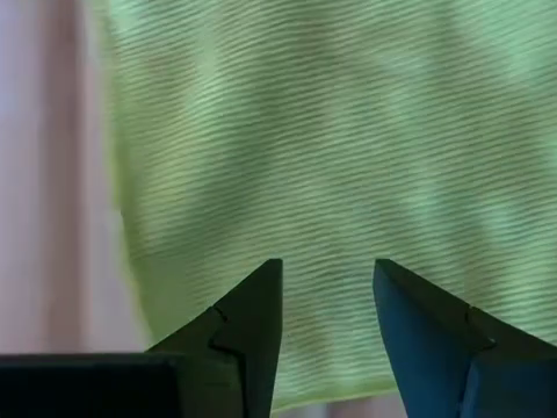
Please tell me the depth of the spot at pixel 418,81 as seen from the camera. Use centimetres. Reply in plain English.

11.1 centimetres.

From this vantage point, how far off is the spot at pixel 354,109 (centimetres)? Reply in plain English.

Roughly 11.5 centimetres from the viewpoint.

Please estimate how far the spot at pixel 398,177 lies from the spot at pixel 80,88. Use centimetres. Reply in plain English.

It comes to 10.9 centimetres.

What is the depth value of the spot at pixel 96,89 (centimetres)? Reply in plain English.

Estimated at 12.8 centimetres.

